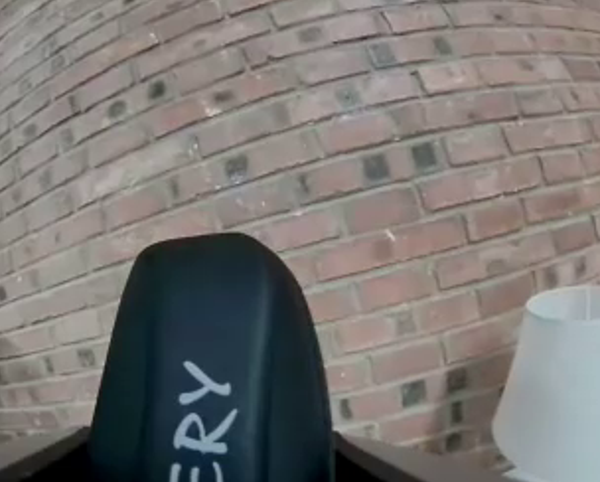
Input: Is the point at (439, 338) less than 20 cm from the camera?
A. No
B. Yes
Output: A
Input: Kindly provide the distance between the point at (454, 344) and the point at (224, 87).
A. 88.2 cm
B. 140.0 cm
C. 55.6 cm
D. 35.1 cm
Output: C
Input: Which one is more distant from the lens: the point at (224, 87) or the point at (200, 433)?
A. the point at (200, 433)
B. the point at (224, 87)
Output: B
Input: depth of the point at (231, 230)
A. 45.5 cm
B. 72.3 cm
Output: A
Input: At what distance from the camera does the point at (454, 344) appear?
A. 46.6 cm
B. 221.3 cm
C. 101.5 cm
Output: A
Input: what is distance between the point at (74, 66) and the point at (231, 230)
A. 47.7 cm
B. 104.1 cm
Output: A
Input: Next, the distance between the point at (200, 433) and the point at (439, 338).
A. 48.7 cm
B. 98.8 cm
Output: A
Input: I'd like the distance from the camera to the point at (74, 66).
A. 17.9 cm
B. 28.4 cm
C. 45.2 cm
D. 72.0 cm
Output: C
